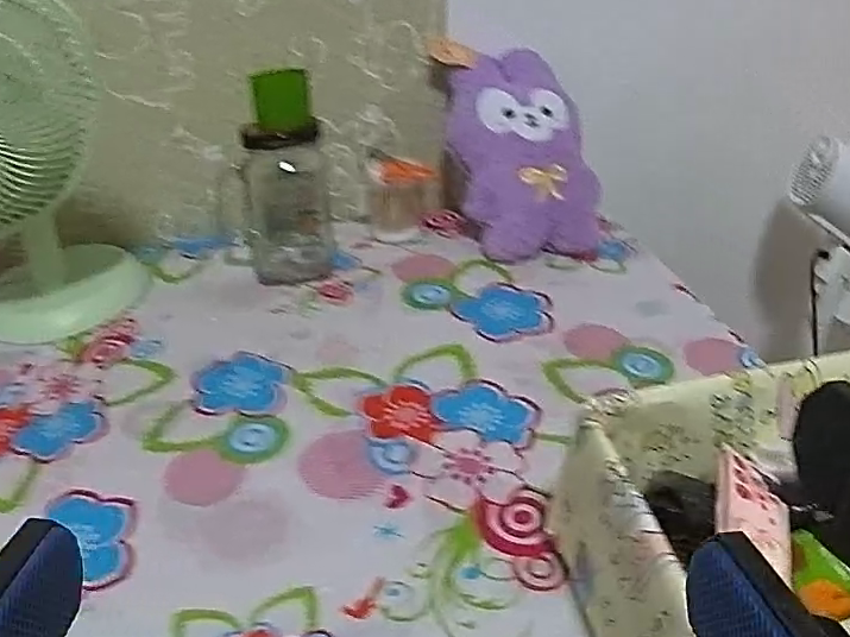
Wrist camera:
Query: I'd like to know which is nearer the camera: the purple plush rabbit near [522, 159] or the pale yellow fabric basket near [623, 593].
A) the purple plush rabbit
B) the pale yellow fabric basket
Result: B)
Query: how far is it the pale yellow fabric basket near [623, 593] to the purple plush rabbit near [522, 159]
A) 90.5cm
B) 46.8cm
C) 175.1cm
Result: B)
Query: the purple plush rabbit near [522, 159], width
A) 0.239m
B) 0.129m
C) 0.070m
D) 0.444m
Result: B)
